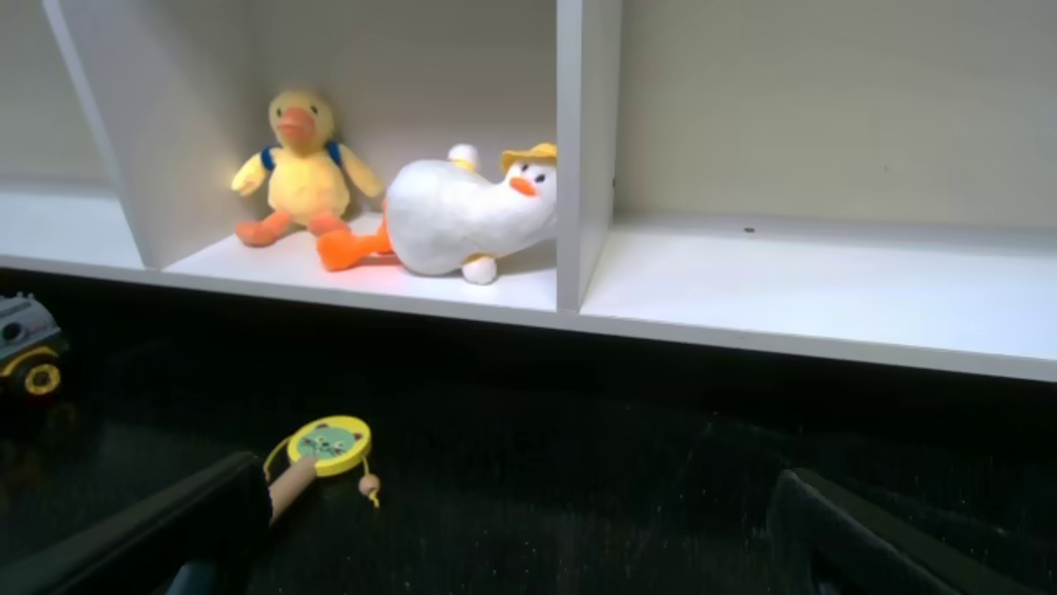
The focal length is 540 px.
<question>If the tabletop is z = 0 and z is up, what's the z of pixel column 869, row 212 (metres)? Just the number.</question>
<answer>0.092</answer>
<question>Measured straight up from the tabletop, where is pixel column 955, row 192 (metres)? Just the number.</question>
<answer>0.112</answer>
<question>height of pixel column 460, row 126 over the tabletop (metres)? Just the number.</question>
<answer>0.162</answer>
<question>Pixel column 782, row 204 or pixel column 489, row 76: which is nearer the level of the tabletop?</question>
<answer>pixel column 782, row 204</answer>
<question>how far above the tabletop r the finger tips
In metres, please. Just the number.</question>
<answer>0.174</answer>
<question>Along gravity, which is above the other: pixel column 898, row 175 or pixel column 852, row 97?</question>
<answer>pixel column 852, row 97</answer>
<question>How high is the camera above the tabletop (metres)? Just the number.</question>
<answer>0.248</answer>
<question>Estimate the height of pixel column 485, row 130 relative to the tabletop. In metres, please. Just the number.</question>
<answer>0.158</answer>
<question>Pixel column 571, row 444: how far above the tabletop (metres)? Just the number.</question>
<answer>0.000</answer>
